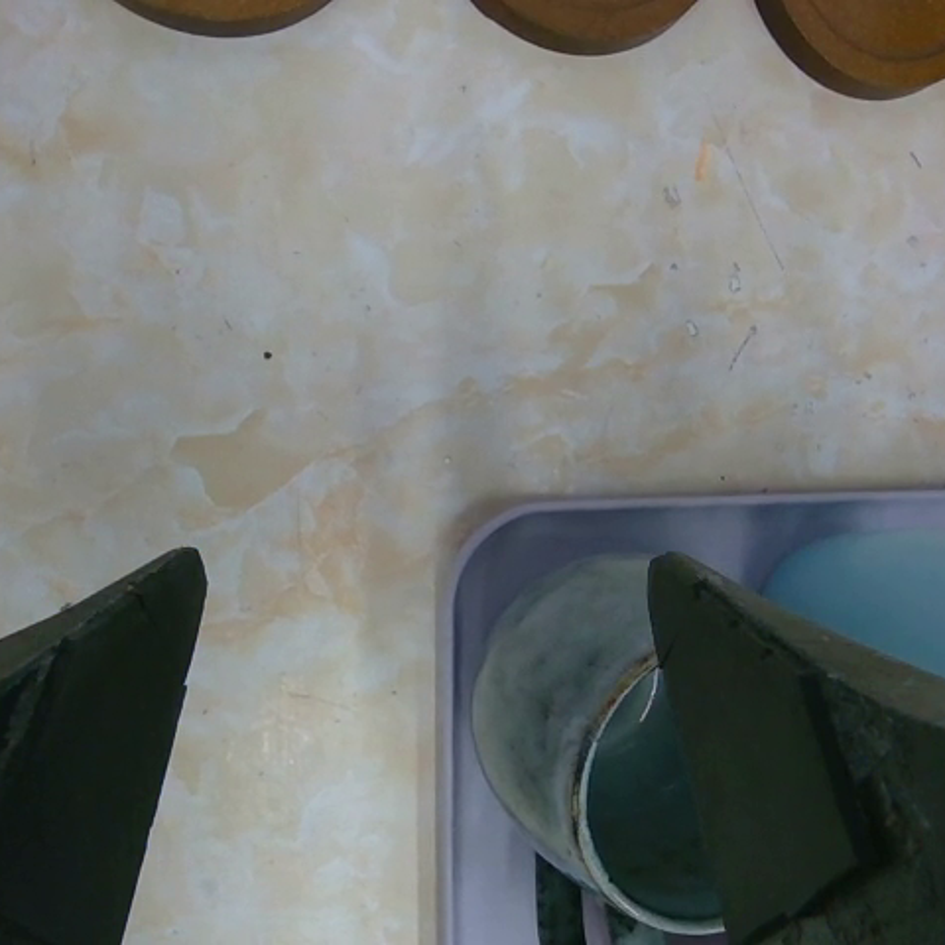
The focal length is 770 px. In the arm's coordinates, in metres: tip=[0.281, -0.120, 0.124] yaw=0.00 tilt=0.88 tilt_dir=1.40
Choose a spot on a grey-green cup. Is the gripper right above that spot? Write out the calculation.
Grey-green cup: at (575, 737)
Where the gripper would land: (362, 529)
Gap right in the picture ≈ 0.042 m
Gap up in the picture ≈ -0.044 m
Picture right, in the arm's axes = (cos(yaw), sin(yaw)) = (cos(0.00), sin(0.00)) = (1.000, 0.000)
Picture up, in the arm's axes = (-sin(yaw), cos(yaw)) = (0.000, 1.000)
Move = gap right * picture right + gap up * picture up = 0.042 * (1.000, 0.000) + (-0.044) * (0.000, 1.000) = (0.042, -0.044) m
Target = tip + move = (0.281, -0.120) + (0.042, -0.044) = (0.323, -0.164) m
Length of the move = sqrt(0.042^2 + (-0.044)^2) = 0.061 m
Lined up (within 0.02 m)? 0.061 >= 0.02, so no
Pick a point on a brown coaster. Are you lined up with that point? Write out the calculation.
Brown coaster: at (865, 48)
Where the gripper would land: (362, 529)
Gap right in the picture ≈ 0.180 m
Gap up in the picture ≈ 0.171 m
Picture right, in the arm's axes = (cos(yaw), sin(yaw)) = (cos(0.00), sin(0.00)) = (1.000, 0.000)
Picture up, in the arm's axes = (-sin(yaw), cos(yaw)) = (0.000, 1.000)
Move = gap right * picture right + gap up * picture up = 0.180 * (1.000, 0.000) + 0.171 * (0.000, 1.000) = (0.180, 0.171) m
Target = tip + move = (0.281, -0.120) + (0.180, 0.171) = (0.461, 0.051) m
Length of the move = sqrt(0.180^2 + 0.171^2) = 0.248 m
Lined up (within 0.02 m)? 0.248 >= 0.02, so no
